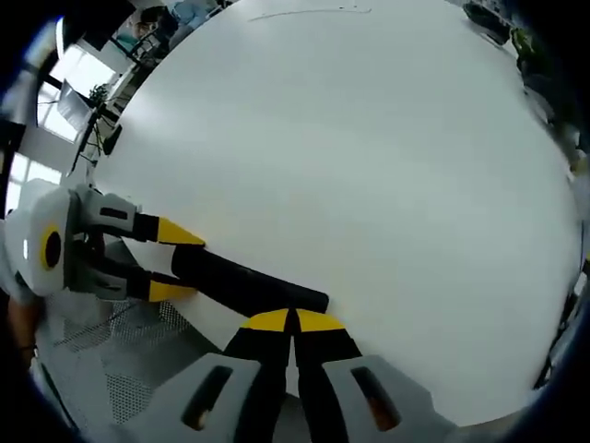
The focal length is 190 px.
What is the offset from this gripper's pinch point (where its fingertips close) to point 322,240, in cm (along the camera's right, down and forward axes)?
(1.0, -4.2, 1.2)

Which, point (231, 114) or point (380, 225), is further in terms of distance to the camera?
point (231, 114)

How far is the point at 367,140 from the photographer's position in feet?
0.468

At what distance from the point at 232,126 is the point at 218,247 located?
0.130 m

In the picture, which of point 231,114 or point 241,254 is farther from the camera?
point 231,114

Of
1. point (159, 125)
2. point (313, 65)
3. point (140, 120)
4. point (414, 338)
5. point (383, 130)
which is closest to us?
point (414, 338)

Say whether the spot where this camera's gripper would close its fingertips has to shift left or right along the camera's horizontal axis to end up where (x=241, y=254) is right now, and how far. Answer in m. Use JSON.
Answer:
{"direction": "left", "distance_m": 0.055}

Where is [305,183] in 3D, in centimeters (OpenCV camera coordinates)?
(1.0, -3.0, 15.2)

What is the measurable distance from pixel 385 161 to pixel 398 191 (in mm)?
26

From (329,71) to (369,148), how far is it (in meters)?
0.115

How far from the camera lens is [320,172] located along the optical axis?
0.491 ft

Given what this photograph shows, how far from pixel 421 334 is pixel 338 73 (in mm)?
259

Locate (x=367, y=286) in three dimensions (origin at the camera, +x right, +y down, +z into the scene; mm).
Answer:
(52, 45, 124)

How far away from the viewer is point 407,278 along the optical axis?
0.381 ft

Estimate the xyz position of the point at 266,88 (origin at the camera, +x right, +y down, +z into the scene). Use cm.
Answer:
(-3.1, -15.6, 18.8)

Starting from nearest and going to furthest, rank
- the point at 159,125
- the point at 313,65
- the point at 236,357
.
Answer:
the point at 236,357, the point at 313,65, the point at 159,125

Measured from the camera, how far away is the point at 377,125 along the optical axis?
14.2cm

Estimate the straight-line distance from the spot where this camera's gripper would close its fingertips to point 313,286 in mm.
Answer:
12

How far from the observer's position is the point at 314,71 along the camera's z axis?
0.174 m

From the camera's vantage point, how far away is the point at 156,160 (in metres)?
0.229

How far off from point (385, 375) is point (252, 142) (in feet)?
0.651

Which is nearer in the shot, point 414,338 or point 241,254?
point 414,338

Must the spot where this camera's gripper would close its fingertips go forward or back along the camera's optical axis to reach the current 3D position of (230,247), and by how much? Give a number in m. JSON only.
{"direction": "forward", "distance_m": 0.033}

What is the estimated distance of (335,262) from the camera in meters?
0.134

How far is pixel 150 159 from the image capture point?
9.33 inches

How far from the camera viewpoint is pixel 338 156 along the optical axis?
0.484 feet

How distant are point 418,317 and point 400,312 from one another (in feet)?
0.053
